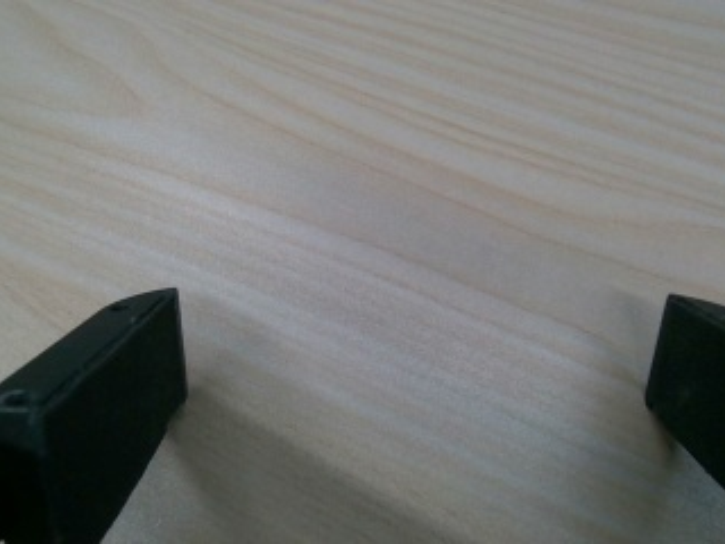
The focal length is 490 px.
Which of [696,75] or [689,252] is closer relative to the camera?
[689,252]

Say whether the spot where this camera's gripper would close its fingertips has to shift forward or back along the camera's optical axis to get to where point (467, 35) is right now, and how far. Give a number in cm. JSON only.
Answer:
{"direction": "forward", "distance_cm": 3.4}

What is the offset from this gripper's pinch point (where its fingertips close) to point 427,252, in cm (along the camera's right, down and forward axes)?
(0.5, -1.1, 0.0)

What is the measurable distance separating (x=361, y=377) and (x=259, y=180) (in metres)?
0.055

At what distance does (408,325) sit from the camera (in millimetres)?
105

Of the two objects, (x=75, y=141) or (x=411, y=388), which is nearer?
(x=411, y=388)

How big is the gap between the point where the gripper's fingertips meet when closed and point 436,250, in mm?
13

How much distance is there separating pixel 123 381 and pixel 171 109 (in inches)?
3.64

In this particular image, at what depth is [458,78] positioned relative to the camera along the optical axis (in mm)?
138

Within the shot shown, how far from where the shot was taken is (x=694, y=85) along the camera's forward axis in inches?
5.37

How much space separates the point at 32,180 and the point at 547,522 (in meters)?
0.138

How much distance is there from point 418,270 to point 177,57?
0.314 ft

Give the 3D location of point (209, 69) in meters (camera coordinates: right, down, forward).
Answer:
(-0.043, -0.058, 0.140)

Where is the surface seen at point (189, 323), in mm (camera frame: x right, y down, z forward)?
(-37, 11, 105)

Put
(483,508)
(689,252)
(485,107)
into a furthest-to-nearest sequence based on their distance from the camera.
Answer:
1. (485,107)
2. (689,252)
3. (483,508)

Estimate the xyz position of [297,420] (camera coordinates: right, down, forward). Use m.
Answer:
(-0.013, 0.029, 0.096)

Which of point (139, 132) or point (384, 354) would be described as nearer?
point (384, 354)

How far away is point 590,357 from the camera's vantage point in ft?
0.332

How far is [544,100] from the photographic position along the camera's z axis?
0.134 meters

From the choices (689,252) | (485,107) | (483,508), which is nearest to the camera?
(483,508)

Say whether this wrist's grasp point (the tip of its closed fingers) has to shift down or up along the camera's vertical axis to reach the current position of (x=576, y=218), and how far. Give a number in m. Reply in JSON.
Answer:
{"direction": "up", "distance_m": 0.019}

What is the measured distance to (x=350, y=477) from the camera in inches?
3.59

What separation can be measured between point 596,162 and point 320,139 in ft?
0.233

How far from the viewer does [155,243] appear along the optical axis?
114mm

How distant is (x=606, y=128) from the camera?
13.0 centimetres

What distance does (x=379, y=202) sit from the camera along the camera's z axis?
0.119 meters

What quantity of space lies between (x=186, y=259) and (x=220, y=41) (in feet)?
0.240
